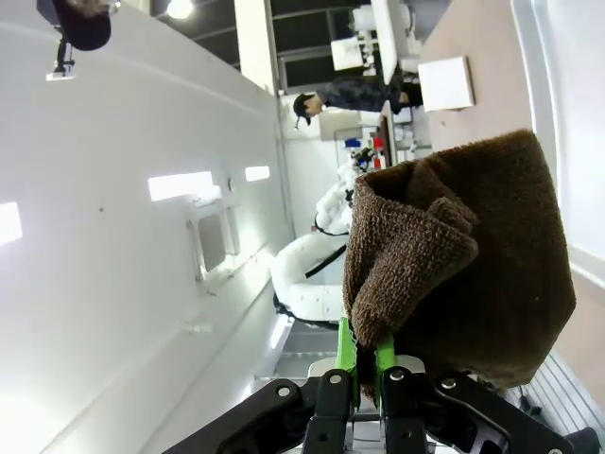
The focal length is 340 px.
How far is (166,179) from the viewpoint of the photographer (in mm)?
2765

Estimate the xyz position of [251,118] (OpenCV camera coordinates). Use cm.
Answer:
(-69.9, -183.1, 508.1)

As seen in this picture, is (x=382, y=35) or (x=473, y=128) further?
(x=382, y=35)

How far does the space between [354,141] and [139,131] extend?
4.585m

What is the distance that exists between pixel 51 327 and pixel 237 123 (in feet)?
12.128

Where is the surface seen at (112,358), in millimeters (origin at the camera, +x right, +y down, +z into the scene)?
(-1170, 766, 1874)

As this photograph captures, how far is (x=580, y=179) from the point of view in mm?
284

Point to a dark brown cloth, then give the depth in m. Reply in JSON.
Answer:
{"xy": [462, 246], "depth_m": 0.103}

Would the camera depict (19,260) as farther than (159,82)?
No

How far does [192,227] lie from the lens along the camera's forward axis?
309.7cm

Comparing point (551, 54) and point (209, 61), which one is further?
point (209, 61)

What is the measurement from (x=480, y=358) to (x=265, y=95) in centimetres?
639.5

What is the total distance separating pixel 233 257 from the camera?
3.944 m

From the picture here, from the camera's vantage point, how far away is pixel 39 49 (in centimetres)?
140.3

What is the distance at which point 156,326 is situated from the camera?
239.8cm

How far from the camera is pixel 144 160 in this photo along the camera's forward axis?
2.483 m

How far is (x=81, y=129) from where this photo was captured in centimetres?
182.5

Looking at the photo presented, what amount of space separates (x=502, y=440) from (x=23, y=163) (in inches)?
79.97
